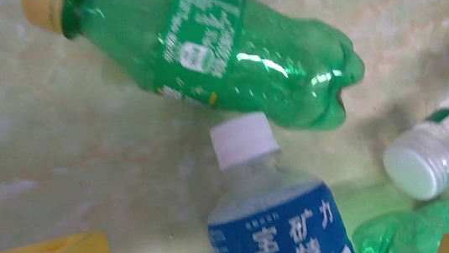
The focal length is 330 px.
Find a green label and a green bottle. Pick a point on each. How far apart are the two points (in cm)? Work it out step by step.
Green label: pixel (206, 18), depth: about 14.1 cm
Green bottle: pixel (189, 37), depth: about 13.9 cm
Offset in the image plane: about 1.1 cm
Depth offset = 14.1 - 13.9 = 0.2 cm
Distance = sqrt(offset in the image plane^2 + depth offset^2) = sqrt(1.1^2 + 0.2^2) = 1.1 cm
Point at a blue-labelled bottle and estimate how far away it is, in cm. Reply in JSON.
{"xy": [284, 252], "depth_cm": 13.1}
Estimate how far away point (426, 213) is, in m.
0.190
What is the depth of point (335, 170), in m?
0.215
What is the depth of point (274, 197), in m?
0.140
